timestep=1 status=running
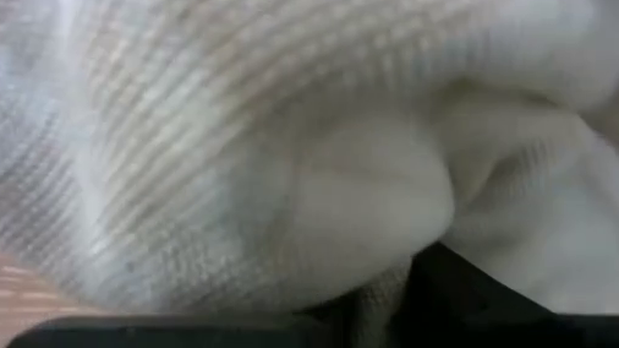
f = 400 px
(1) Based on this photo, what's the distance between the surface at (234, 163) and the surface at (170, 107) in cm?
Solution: 1.3 cm
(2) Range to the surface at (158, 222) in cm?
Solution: 6.7 cm
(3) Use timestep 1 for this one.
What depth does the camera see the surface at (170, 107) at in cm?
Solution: 6.2 cm
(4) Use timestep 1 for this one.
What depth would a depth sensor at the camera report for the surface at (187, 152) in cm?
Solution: 6.4 cm
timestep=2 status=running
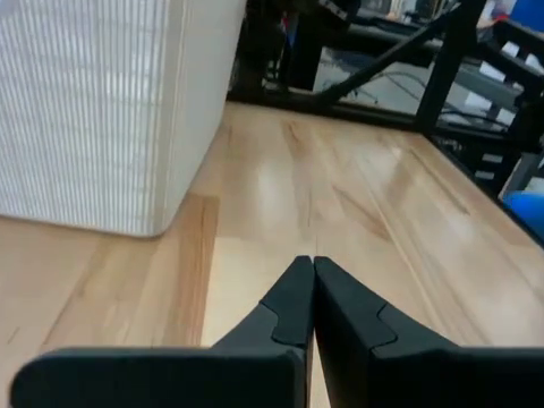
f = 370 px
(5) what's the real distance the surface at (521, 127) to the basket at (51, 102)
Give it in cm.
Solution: 86.9 cm
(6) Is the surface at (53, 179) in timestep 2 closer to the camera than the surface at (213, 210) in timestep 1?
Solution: no
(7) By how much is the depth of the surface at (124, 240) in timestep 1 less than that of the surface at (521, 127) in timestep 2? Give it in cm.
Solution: 70.5 cm
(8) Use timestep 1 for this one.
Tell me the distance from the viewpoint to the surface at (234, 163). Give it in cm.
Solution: 6.4 cm
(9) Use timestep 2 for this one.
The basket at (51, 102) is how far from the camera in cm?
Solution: 25.9 cm
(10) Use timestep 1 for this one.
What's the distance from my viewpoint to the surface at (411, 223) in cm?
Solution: 7.1 cm
